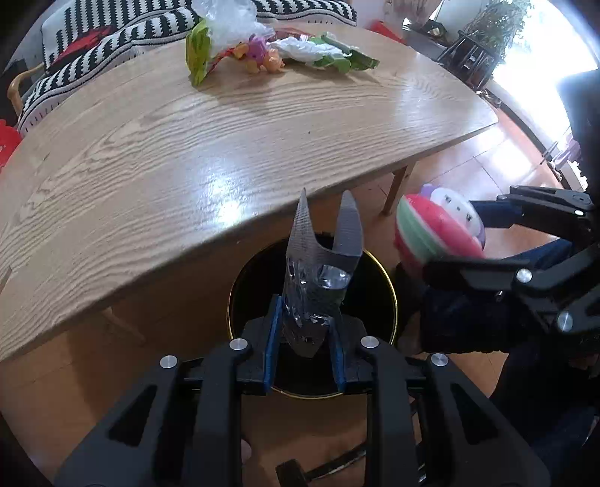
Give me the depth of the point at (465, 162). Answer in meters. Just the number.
0.931

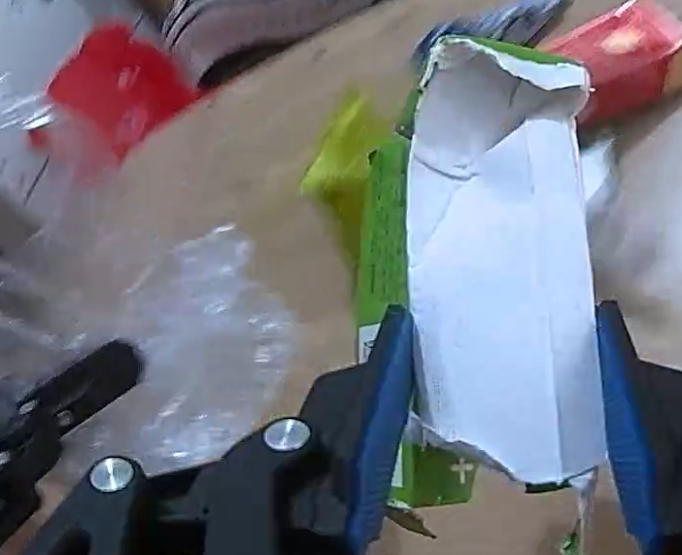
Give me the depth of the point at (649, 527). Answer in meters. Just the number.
0.065

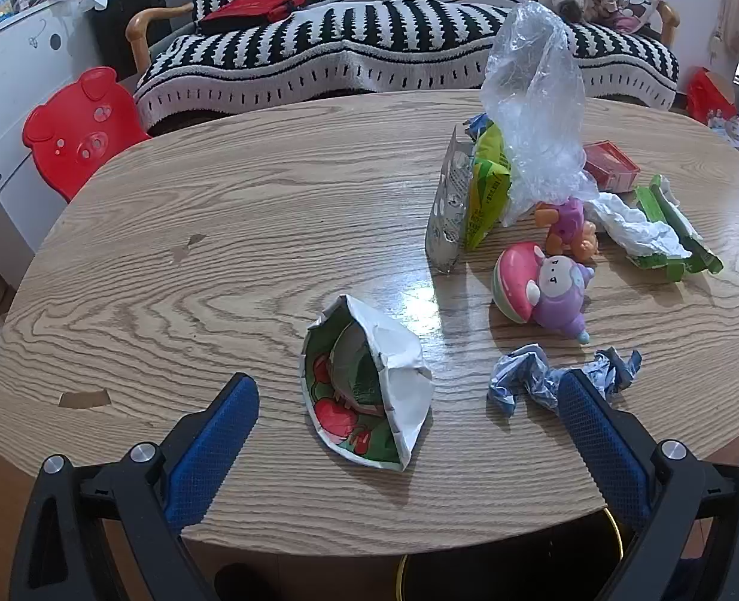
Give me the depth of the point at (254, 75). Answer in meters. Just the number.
0.750

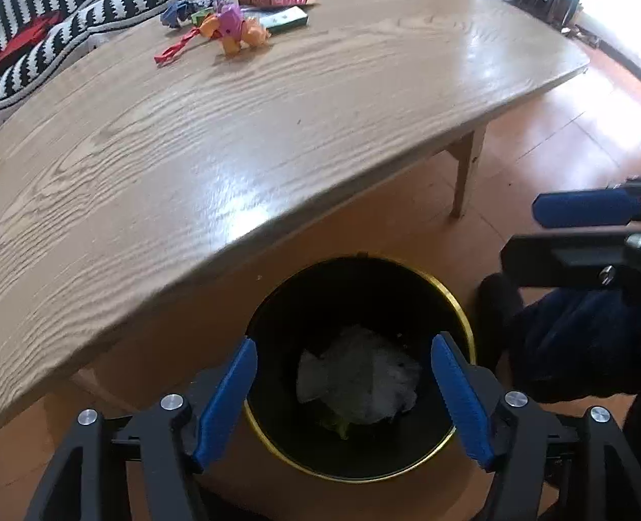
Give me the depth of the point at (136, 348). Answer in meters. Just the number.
0.559

